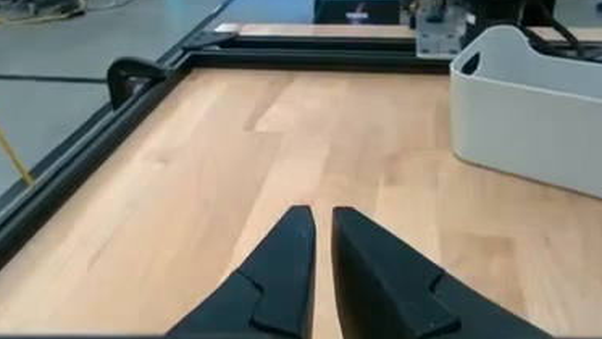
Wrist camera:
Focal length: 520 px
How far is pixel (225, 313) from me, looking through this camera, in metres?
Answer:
Its depth is about 0.064m.
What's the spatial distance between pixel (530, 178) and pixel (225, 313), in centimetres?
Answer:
They're about 41.5cm apart.
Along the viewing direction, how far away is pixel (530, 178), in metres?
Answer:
0.431m from the camera.
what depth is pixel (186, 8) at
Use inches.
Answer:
Its depth is about 144.8in.
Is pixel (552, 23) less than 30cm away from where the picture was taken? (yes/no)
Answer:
no
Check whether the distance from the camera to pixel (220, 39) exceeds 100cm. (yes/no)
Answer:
no
